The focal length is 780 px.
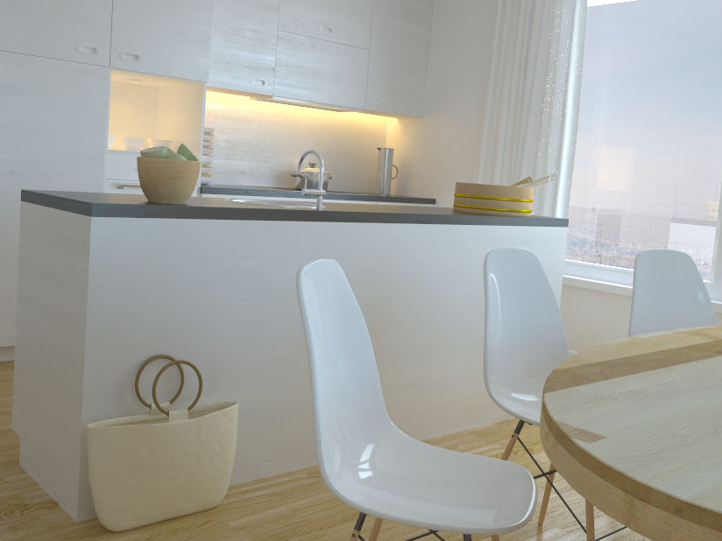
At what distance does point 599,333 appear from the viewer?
4840mm

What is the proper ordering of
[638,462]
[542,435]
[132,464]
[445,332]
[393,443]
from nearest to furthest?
[638,462] < [542,435] < [393,443] < [132,464] < [445,332]

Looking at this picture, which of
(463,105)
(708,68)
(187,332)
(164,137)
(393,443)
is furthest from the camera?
(463,105)

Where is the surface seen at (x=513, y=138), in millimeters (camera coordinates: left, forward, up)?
(-1010, 5154, 874)

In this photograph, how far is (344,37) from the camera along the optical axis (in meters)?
5.25

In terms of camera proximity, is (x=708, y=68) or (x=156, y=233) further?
(x=708, y=68)

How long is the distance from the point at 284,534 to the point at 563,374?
117cm

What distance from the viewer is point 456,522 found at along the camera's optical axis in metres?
1.45

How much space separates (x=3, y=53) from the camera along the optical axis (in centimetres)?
361

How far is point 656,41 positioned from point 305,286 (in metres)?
3.84

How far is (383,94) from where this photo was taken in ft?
18.2

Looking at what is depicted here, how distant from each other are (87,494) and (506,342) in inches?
52.2

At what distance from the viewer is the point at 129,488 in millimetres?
2238

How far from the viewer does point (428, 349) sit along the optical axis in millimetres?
3242

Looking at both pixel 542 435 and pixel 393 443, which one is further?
pixel 393 443

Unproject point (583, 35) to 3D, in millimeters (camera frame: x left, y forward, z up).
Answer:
(-1379, 4836, 1464)

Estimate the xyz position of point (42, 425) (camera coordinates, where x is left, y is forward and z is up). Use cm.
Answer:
(103, 249, -50)

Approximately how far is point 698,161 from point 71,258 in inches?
140

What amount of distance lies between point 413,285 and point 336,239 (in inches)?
18.1

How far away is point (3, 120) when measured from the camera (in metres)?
3.66

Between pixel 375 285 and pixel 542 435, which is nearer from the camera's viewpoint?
pixel 542 435

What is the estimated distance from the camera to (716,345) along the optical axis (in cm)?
200

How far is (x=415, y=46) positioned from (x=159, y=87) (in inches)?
78.0
